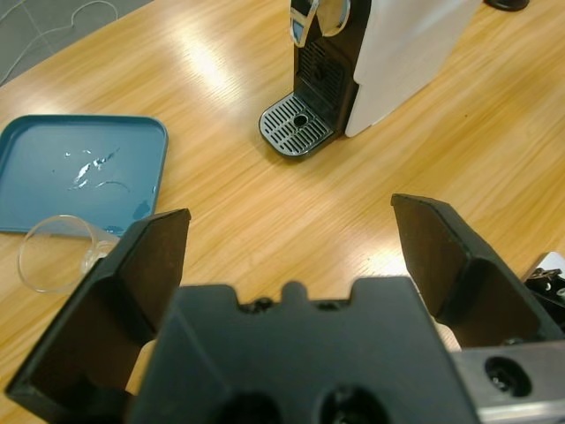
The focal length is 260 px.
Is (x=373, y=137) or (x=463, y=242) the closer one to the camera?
(x=463, y=242)

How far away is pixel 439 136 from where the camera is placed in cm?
36.8

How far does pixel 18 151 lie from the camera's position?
0.353 meters

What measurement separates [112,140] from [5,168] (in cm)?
15.1

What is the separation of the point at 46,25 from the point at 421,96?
2.172 m

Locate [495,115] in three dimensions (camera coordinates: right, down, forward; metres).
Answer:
(0.304, -0.167, 0.379)

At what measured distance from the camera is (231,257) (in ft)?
1.038

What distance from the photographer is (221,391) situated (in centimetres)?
4.1

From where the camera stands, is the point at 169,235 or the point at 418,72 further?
the point at 418,72

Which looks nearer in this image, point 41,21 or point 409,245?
point 409,245

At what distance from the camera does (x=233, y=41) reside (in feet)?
1.359

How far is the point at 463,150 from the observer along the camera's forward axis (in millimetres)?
362

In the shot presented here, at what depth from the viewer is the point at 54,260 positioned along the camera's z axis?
0.313 meters

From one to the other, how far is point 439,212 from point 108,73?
502 mm

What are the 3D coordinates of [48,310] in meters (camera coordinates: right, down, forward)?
(-0.275, 0.094, 0.296)

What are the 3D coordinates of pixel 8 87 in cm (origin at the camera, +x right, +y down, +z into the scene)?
(-43.4, -21.9, 38.5)

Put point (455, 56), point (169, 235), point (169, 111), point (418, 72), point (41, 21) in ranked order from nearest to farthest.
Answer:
1. point (169, 235)
2. point (418, 72)
3. point (169, 111)
4. point (455, 56)
5. point (41, 21)

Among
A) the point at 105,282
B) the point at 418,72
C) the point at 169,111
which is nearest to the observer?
the point at 105,282

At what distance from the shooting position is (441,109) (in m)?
0.380

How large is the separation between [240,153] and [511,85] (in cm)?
42.9

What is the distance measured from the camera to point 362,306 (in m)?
0.052

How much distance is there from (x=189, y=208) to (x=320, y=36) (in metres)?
0.235

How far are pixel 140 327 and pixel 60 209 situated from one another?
13.84 inches
